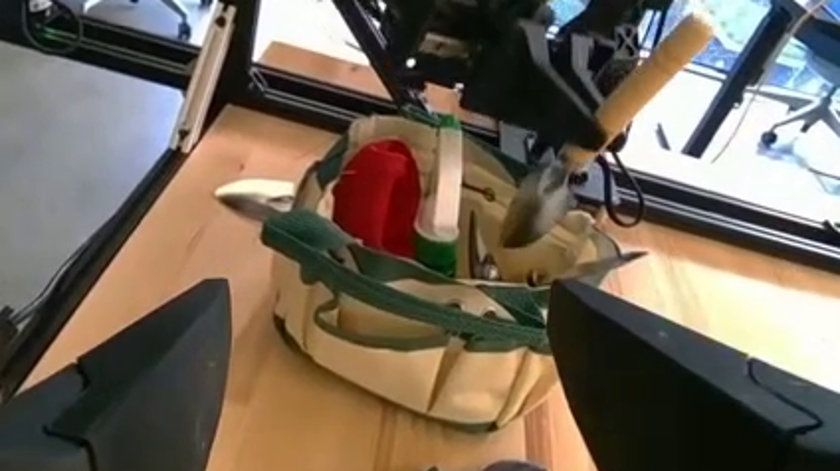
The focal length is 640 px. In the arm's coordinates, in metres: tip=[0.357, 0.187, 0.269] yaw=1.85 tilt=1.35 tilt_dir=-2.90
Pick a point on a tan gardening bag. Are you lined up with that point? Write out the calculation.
Tan gardening bag: at (432, 311)
Spot straight below the gripper: below the picture
Gap right in the picture ≈ 0.060 m
Gap up in the picture ≈ 0.161 m
Picture right, in the arm's axes = (cos(yaw), sin(yaw)) = (cos(1.85), sin(1.85)) = (-0.276, 0.961)
Picture up, in the arm's axes = (-sin(yaw), cos(yaw)) = (-0.961, -0.276)
Move = gap right × picture right + gap up × picture up = 0.060 × (-0.276, 0.961) + 0.161 × (-0.961, -0.276) = (-0.171, 0.013) m
Goal = tip + move = (0.357, 0.187) + (-0.171, 0.013) = (0.186, 0.200) m
Distance to move = √((-0.171)² + 0.013²) = 0.171 m
Lined up (within 0.02 m)? 0.171 ≥ 0.02, so no
